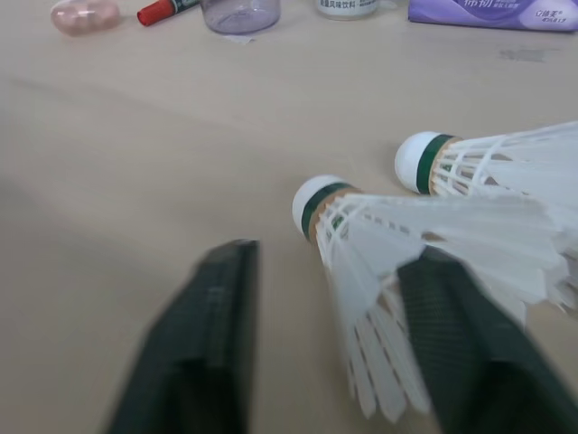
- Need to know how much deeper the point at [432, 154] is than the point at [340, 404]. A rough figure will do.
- 6 cm
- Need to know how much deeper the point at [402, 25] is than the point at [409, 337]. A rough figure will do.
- 23 cm
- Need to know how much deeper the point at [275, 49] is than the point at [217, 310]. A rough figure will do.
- 23 cm
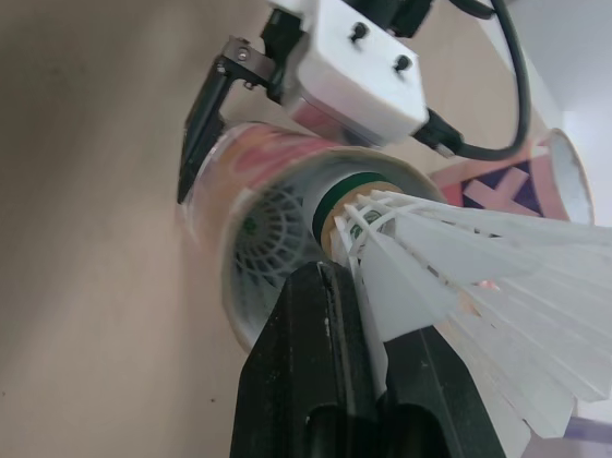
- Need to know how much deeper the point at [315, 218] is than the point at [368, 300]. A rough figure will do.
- 4 cm
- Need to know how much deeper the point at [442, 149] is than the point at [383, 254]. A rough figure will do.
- 9 cm
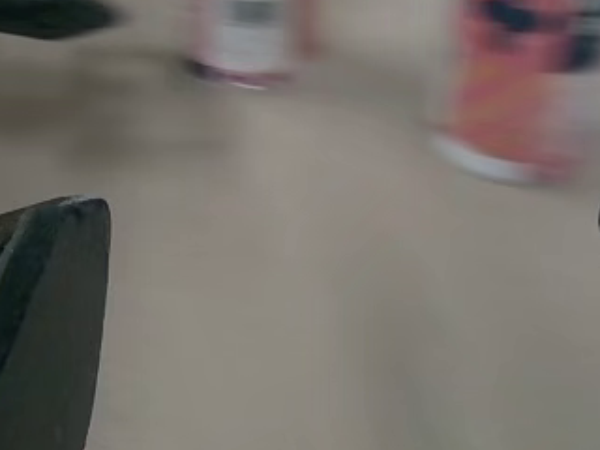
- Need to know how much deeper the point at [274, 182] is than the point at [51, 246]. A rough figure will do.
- 23 cm
